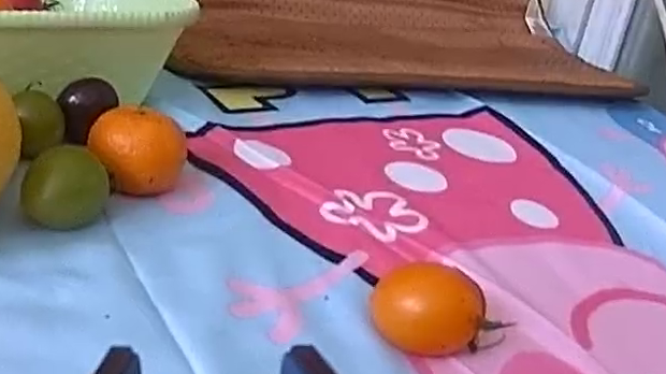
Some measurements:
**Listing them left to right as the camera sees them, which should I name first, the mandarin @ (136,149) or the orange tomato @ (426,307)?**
the mandarin

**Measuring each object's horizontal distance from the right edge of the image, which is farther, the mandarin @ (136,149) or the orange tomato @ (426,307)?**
the mandarin

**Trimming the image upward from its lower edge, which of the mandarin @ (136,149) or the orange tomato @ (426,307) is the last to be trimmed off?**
the mandarin

